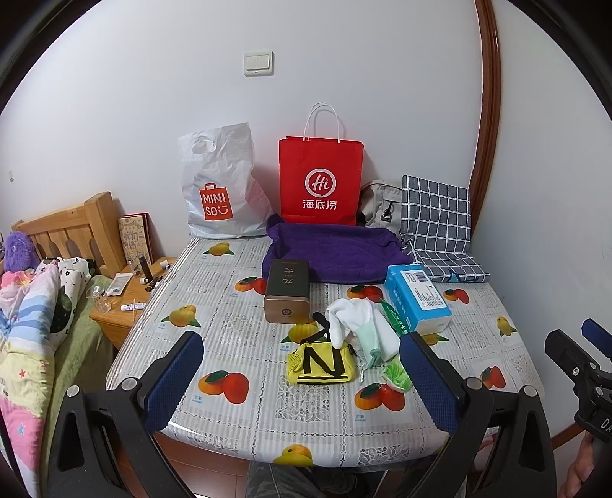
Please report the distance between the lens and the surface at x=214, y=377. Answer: 330 mm.
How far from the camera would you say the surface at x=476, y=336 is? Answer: 391 mm.
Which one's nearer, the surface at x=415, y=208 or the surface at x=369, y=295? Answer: The surface at x=369, y=295.
